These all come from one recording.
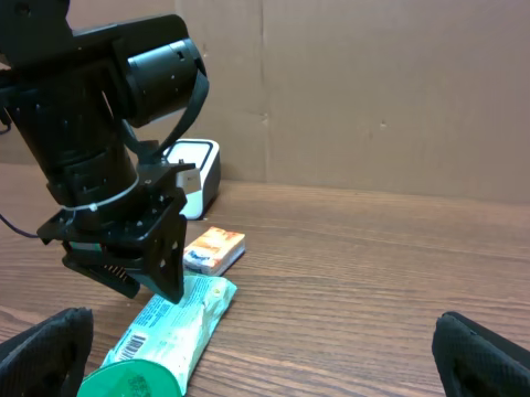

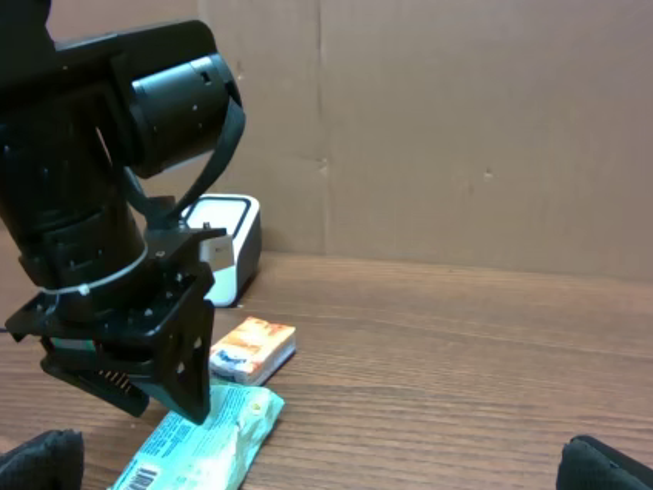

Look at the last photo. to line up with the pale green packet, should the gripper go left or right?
Left
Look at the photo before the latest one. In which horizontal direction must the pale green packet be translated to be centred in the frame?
Right
